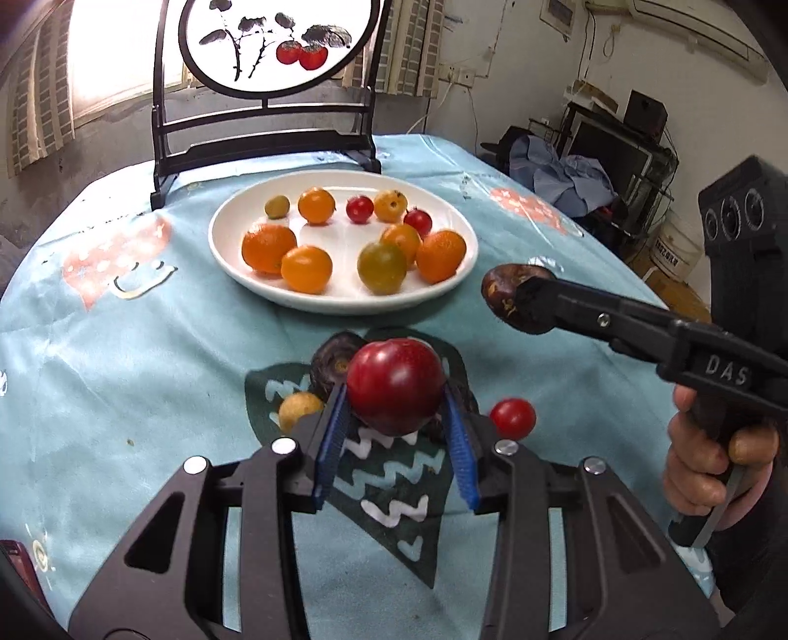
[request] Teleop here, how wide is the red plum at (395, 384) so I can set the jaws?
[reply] 3.7 cm
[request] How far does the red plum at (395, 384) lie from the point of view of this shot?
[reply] 10.4 cm
